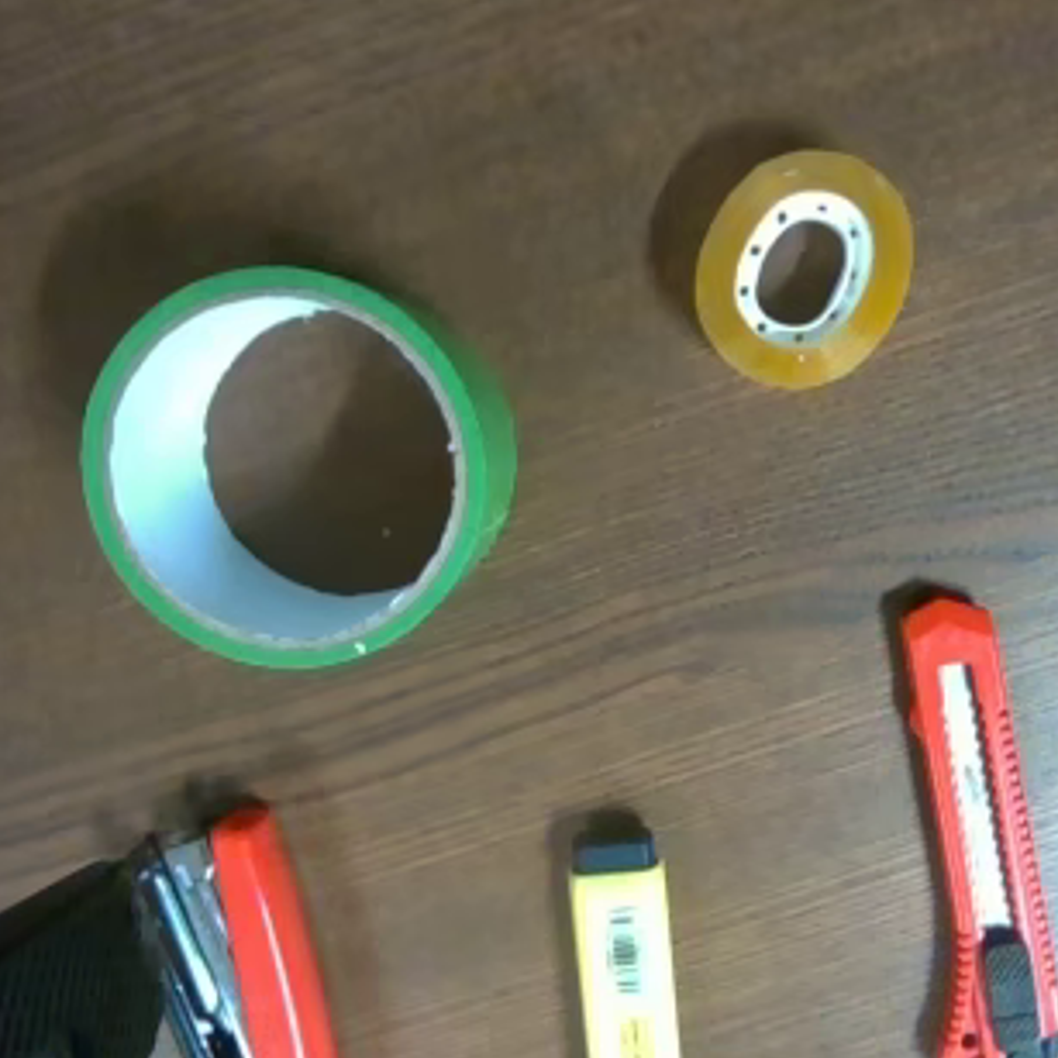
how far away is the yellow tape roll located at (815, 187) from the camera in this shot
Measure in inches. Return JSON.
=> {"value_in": 10.7}
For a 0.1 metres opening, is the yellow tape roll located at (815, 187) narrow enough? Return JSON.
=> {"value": true}
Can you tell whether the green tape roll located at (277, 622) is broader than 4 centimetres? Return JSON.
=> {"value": true}
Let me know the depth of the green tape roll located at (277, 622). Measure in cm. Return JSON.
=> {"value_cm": 26.3}
